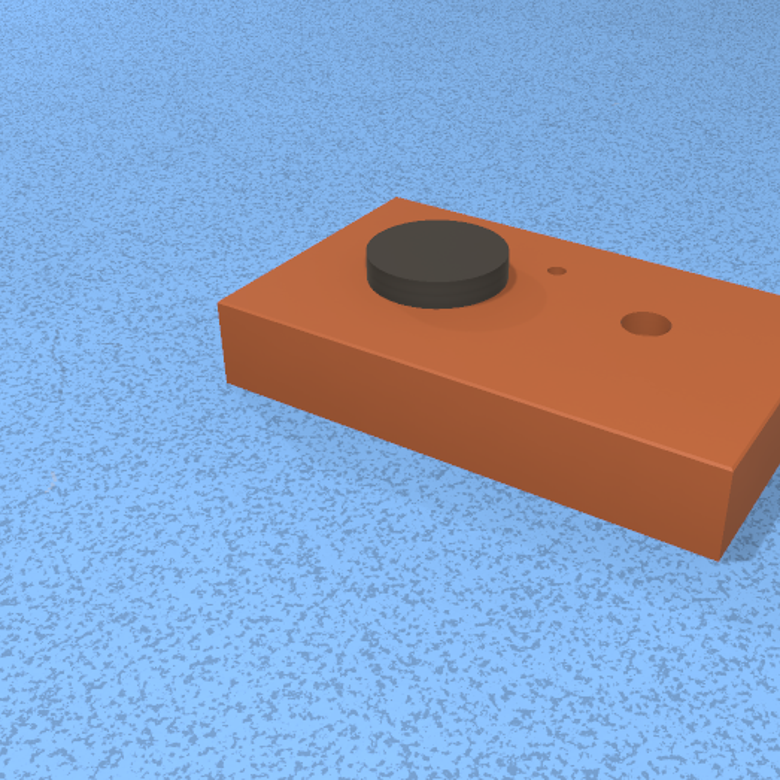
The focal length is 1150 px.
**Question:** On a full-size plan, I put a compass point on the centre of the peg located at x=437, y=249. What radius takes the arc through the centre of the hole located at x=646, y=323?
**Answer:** Approximately 2.0 inches.

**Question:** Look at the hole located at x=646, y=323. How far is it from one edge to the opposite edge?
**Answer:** Approximately 0.4 inches.

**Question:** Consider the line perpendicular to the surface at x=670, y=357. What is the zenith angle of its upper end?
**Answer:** Approximately 0°.

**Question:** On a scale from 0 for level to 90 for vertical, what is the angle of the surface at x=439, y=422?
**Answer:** Approximately 90°.

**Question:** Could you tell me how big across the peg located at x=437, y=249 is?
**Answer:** Approximately 1.3 inches.

